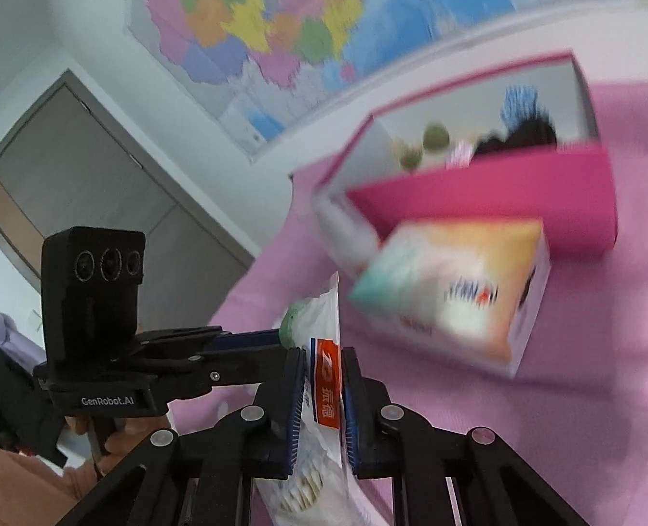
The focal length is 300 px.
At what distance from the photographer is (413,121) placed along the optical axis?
340mm

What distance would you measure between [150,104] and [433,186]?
116.3 cm

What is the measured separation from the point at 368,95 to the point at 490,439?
0.47m

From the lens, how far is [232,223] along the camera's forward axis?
1.50 meters

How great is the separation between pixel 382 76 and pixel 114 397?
0.45 metres

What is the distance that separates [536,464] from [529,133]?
18.0 centimetres

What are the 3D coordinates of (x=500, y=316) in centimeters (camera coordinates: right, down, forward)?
(8.8, 2.6, 12.7)

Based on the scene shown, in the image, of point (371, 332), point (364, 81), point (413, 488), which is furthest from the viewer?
point (364, 81)

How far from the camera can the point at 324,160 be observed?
586mm

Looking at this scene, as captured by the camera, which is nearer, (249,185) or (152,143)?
(249,185)

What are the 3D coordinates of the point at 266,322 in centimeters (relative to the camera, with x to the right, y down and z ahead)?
(-7.7, 8.1, 39.1)

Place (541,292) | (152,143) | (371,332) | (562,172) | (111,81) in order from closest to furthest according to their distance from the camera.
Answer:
(562,172)
(541,292)
(371,332)
(111,81)
(152,143)

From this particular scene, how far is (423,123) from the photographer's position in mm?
334

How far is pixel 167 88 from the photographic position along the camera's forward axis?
0.72 metres

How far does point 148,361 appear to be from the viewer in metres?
0.12

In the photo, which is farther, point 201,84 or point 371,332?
point 201,84

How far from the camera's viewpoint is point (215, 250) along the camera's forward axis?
1.46 m

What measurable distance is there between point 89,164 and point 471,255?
1.62m

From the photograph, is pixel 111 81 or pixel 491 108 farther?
pixel 111 81

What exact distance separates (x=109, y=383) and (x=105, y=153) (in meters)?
1.56

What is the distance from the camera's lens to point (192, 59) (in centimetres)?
53.9

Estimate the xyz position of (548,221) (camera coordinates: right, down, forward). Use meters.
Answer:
(0.144, -0.029, 0.150)

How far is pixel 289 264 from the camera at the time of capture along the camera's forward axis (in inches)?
18.63
